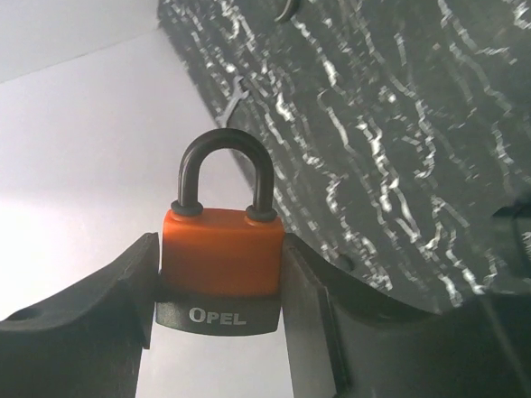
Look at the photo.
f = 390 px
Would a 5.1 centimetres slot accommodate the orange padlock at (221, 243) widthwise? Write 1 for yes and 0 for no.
1
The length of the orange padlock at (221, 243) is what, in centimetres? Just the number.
7.2
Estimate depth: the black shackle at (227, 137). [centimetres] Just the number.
13.1
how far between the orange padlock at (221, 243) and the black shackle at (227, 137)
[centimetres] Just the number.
3.5
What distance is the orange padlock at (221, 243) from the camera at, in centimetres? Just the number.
13.1
